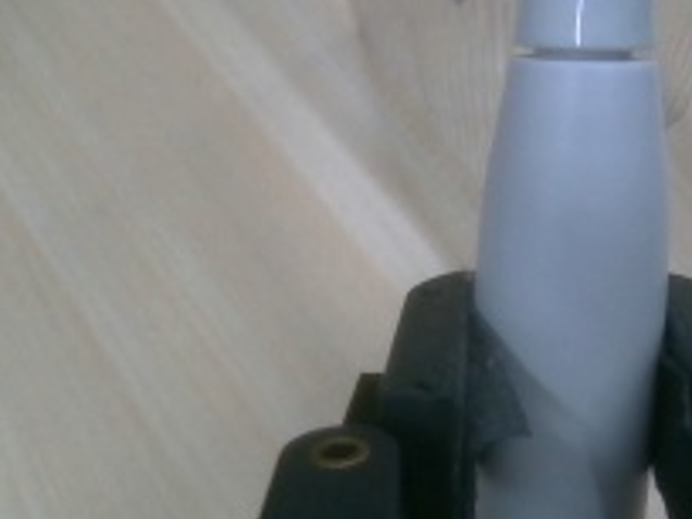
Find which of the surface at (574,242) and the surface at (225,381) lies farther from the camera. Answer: The surface at (225,381).
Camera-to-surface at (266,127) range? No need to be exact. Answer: 10 in.
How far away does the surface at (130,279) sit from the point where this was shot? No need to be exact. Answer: 10 in.
